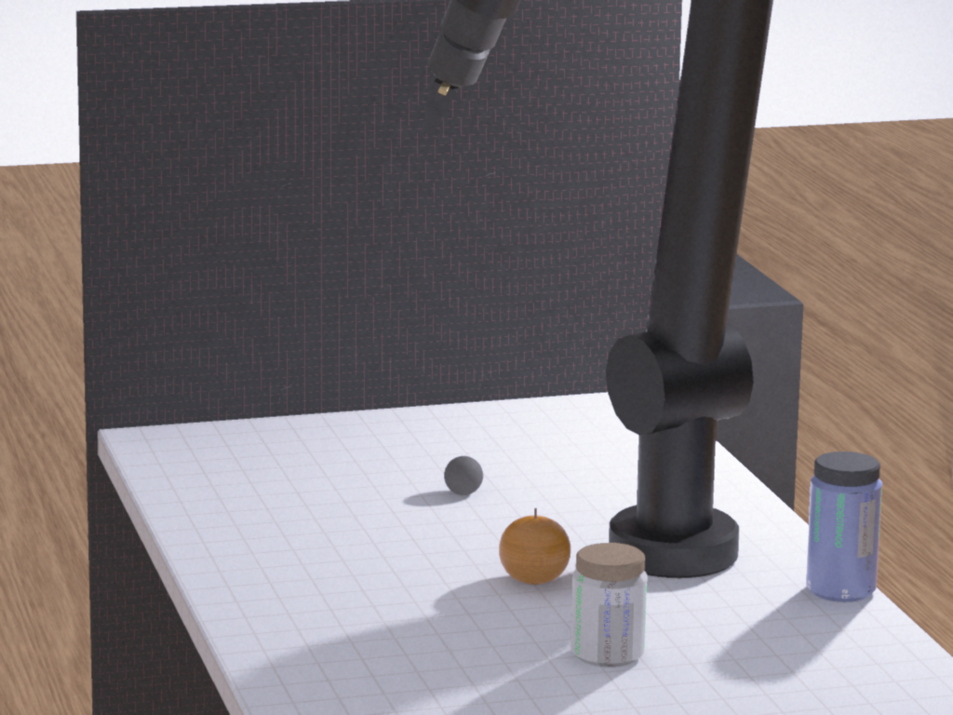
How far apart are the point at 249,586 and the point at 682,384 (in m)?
0.44

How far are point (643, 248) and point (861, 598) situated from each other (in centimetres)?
67.6

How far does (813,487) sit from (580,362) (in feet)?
2.08

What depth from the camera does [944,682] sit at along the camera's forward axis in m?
2.73

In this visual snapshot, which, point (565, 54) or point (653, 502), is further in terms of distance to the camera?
point (565, 54)

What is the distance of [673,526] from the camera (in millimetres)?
2967

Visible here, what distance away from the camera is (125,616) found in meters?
3.42

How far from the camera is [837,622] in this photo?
2.86m

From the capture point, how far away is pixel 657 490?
9.718 feet

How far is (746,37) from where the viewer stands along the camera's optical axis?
2.79m

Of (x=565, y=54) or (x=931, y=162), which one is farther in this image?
(x=931, y=162)

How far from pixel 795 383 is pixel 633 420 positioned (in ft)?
4.10

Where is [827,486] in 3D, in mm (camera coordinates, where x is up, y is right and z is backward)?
(-118, 321, -2878)

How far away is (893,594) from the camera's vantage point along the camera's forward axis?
4.77 m

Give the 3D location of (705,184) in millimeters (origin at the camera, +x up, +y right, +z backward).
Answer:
(156, 207, -2841)

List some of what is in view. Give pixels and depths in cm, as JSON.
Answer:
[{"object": "ball", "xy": [463, 475], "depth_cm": 314.8}]

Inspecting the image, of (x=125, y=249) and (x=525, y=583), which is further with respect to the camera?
(x=125, y=249)

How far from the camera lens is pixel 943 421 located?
557.2 centimetres
